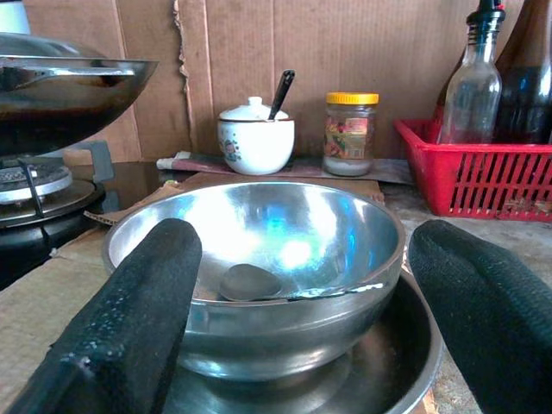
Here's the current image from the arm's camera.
In this image, the depth of the spoon at <251, 281> is roughly 0.21 m.
Pixel <273, 43> lies at roughly 0.56 m from the camera.
Between pixel <429, 122> and pixel <30, 274>, the more distant from the lens is pixel <429, 122>.
